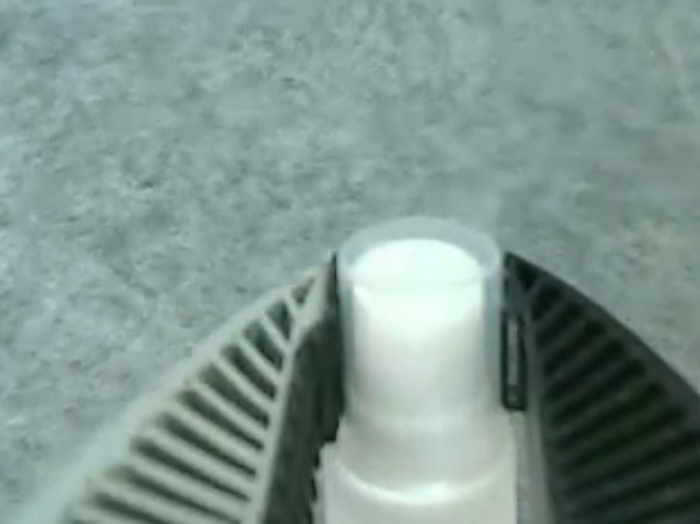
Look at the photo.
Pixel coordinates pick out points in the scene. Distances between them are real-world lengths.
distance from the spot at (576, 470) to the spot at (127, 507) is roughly 0.04 m
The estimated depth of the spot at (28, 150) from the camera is 0.24 m.
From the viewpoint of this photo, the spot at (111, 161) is 0.24 m away.
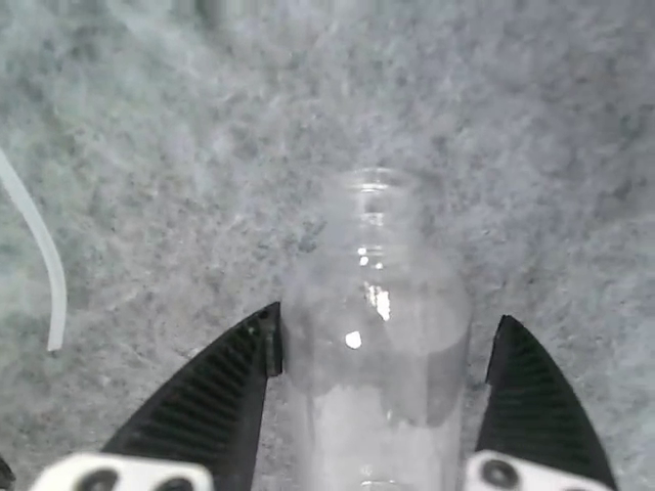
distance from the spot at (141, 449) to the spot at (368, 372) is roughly 0.06 m
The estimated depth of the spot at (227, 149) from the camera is 0.11 m.
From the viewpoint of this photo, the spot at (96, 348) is 0.13 m away.
